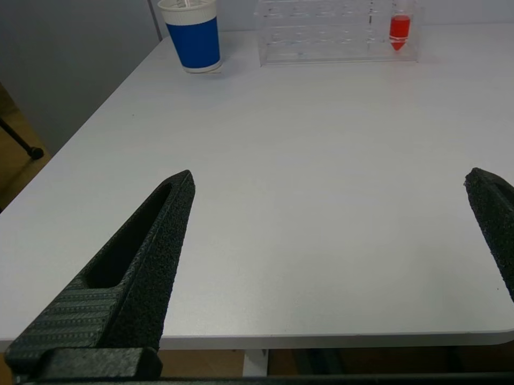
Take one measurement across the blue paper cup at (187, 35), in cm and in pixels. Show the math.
True size ≈ 6.4 cm
Edge pixels: (171, 37), (217, 33)
Size in the image = √((217 - 171)² + (37 - 33)²) = 46 px
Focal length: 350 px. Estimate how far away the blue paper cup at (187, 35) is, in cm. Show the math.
Distance from the camera = focal length · true size / size in the image = 350 · 6.4 / 46 = 48.7 cm
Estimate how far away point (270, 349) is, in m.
0.229
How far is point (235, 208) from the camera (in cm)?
29.8
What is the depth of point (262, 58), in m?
0.528
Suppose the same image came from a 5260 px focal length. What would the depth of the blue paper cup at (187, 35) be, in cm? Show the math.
Distance from the camera = focal length · true size / size in the image = 5260 · 6.4 / 46 = 731.8 cm
